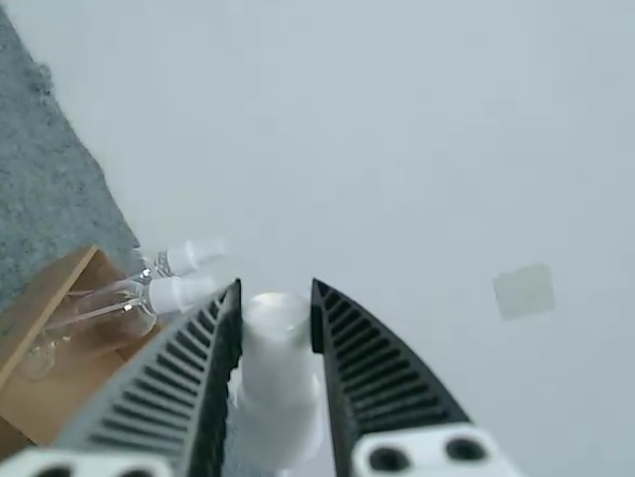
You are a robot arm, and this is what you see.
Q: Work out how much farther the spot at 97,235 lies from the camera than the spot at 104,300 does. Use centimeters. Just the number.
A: 11.8
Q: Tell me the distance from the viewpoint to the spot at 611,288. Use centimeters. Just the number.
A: 53.8
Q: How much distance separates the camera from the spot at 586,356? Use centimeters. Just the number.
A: 56.1
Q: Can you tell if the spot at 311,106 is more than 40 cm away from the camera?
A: Yes
